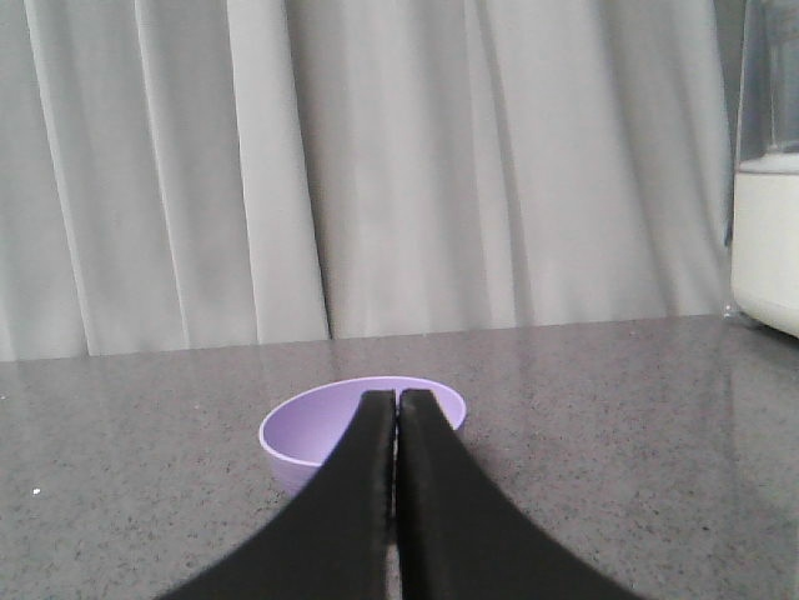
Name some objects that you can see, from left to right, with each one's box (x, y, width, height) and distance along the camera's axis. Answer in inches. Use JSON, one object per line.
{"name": "white curtain", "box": [0, 0, 730, 360], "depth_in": 29.9}
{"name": "purple bowl", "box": [258, 376, 208, 119], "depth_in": 17.2}
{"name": "white appliance", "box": [732, 0, 67, 336], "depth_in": 23.5}

